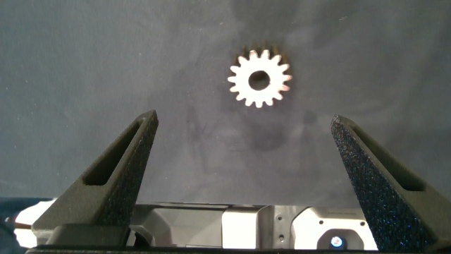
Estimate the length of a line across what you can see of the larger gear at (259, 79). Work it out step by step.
Physical size ≈ 3.6 cm
Edges: (254, 50), (264, 101)
Size in pixels = √((264 - 254)² + (101 - 50)²) = 52 px
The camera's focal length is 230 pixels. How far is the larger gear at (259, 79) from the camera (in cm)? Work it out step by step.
Depth = focal length × physical size / size in pixels = 230 × 3.6 / 52 = 15.9 cm
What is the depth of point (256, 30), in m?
0.161
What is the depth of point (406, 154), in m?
0.211
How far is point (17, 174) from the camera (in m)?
0.282
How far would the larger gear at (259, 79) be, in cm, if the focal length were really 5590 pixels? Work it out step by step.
Depth = focal length × physical size / size in pixels = 5590 × 3.6 / 52 = 387.0 cm
